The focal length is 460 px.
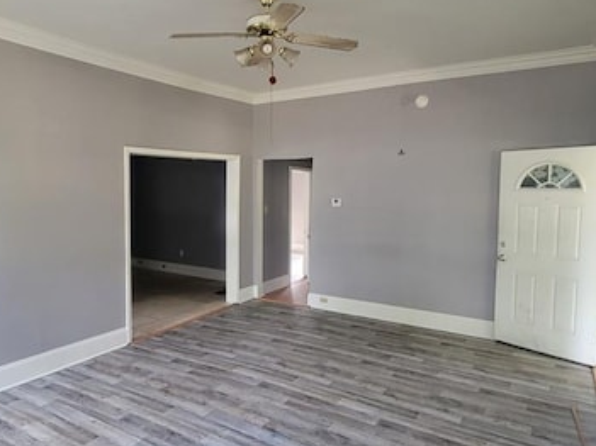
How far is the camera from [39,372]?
354 centimetres

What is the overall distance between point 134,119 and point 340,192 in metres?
2.50

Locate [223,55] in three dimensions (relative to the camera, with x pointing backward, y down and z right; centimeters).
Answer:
(-408, -151, -69)

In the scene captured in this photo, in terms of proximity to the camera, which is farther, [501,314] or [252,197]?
[252,197]

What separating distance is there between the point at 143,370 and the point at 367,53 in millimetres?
3347

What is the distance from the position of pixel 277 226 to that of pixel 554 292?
3.52 m

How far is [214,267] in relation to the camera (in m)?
7.55

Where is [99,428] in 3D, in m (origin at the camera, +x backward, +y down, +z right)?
(-2.81, 1.31, -1.27)

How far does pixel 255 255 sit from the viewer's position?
6.16 metres

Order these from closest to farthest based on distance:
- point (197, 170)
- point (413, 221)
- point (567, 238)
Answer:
point (567, 238) → point (413, 221) → point (197, 170)

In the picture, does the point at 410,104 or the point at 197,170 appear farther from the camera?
the point at 197,170

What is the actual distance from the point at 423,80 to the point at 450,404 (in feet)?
10.4

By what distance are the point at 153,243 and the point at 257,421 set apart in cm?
575

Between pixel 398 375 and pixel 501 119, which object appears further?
pixel 501 119

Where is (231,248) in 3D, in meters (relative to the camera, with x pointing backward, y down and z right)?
(-5.88, 0.33, -0.88)

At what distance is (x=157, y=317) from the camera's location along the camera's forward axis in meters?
5.19

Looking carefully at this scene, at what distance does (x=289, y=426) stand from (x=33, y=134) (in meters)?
2.86

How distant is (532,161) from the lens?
443 cm

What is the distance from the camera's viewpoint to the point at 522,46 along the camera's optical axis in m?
4.10

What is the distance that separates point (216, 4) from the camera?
293cm

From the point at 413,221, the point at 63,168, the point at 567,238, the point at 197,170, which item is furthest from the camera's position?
the point at 197,170

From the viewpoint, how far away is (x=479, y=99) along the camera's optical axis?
4.75 metres

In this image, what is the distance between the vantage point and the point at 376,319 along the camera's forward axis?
538 cm
